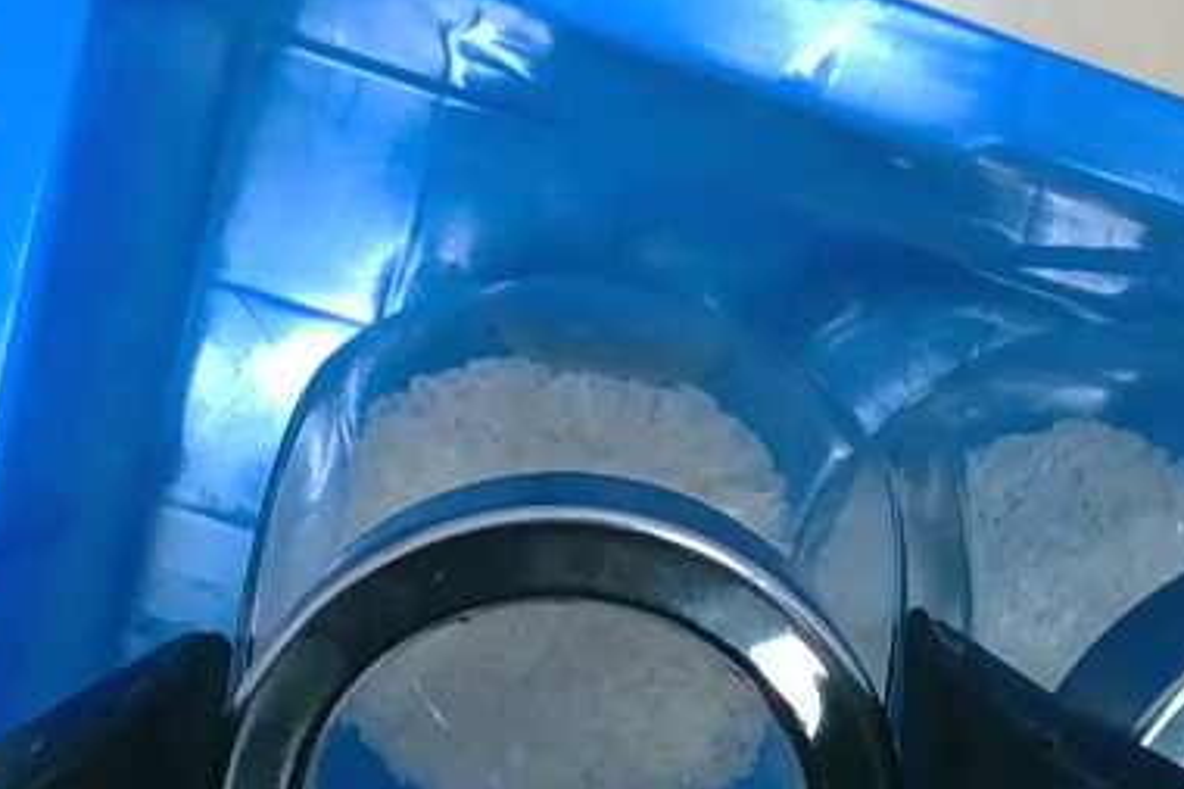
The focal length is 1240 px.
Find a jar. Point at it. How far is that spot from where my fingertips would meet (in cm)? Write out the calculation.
Where the fingertips would meet: pixel (567, 661), depth ≈ 14.9 cm
Jar: pixel (649, 569), depth ≈ 11.5 cm
Ahead = object depth - fingertip depth = 11.5 - 14.9 = -3.4 cm
Right of the fingertips ≈ 0.9 cm
Down from the fingertips ≈ -1.3 cm
Distance = √(ahead² + right² + down²) = √((-3.4)² + 0.9² + (-1.3)²) = 3.7 cm
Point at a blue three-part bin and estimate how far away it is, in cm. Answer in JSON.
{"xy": [316, 63], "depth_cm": 19.4}
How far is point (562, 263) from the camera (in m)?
0.209
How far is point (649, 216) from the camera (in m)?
0.207
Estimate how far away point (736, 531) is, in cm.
12.3
